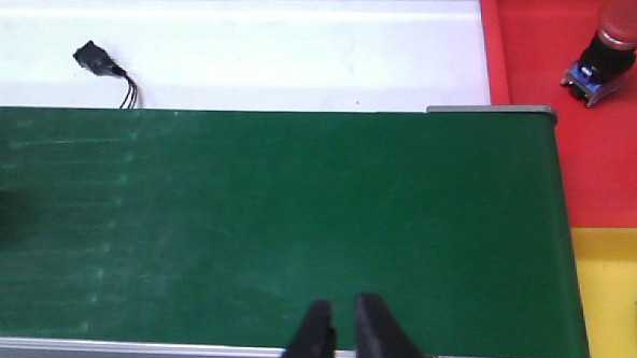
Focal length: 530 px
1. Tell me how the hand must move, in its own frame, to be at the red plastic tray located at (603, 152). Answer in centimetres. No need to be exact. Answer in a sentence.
You'd move 18 centimetres to the right, 3 centimetres down and 26 centimetres forward.
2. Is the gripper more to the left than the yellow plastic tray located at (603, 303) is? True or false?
True
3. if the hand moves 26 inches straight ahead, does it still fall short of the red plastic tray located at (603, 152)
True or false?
False
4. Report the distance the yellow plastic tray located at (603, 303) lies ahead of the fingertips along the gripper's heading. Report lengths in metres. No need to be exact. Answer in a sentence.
In the pointing direction, the distance still to close between the jaws and the yellow plastic tray located at (603, 303) is 0.18 metres.
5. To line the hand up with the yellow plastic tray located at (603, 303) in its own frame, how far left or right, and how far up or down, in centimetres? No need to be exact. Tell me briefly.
You'd move 16 centimetres to the right and 11 centimetres down.
